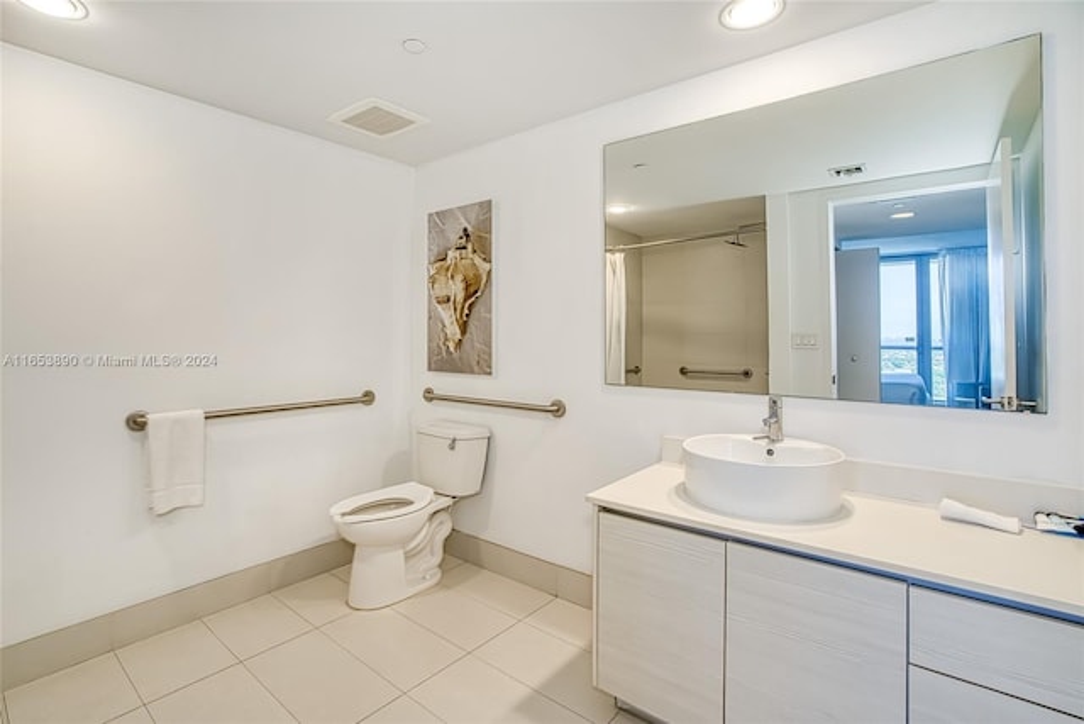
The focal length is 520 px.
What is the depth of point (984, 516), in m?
1.35
